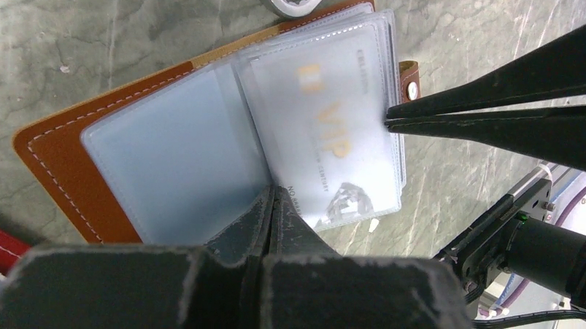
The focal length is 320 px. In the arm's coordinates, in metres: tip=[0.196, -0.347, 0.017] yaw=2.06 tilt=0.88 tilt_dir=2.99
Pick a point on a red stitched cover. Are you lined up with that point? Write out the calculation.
Red stitched cover: pixel (2, 249)
Going straight down, the gripper lands at: (268, 189)
Error right in the image ≈ -0.098 m
Error up in the image ≈ 0.001 m
Image right, in the arm's axes = (cos(yaw), sin(yaw)) = (cos(2.06), sin(2.06)) = (-0.470, 0.883)
Image up, in the arm's axes = (-sin(yaw), cos(yaw)) = (-0.883, -0.470)
Move = error right × image right + error up × image up = -0.098 × (-0.470, 0.883) + 0.001 × (-0.883, -0.470) = (0.045, -0.087) m
Goal = tip + move = (0.196, -0.347) + (0.045, -0.087) = (0.241, -0.434) m
Length of the move = √(0.045² + (-0.087)²) = 0.098 m
Lined up (within 0.02 m)? 0.098 ≥ 0.02, so no
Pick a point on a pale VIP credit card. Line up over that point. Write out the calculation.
Pale VIP credit card: pixel (316, 101)
Going straight down, the gripper lands at: (268, 189)
Error right in the image ≈ 0.007 m
Error up in the image ≈ 0.044 m
Image right, in the arm's axes = (cos(yaw), sin(yaw)) = (cos(2.06), sin(2.06)) = (-0.470, 0.883)
Image up, in the arm's axes = (-sin(yaw), cos(yaw)) = (-0.883, -0.470)
Move = error right × image right + error up × image up = 0.007 × (-0.470, 0.883) + 0.044 × (-0.883, -0.470) = (-0.042, -0.014) m
Goal = tip + move = (0.196, -0.347) + (-0.042, -0.014) = (0.154, -0.361) m
Length of the move = √((-0.042)² + (-0.014)²) = 0.044 m
Lined up already (within 0.02 m)? 0.044 ≥ 0.02, so no
